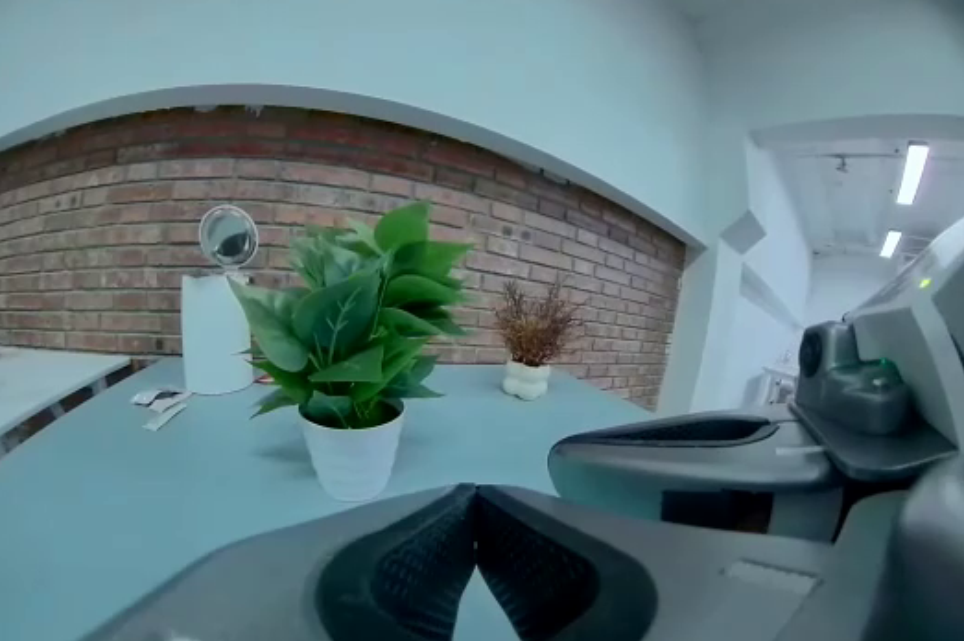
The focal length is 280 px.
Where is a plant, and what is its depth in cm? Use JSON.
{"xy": [537, 328], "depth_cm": 55.7}
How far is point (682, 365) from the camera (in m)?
1.231
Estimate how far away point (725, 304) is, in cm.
113.3
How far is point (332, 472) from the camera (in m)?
0.233
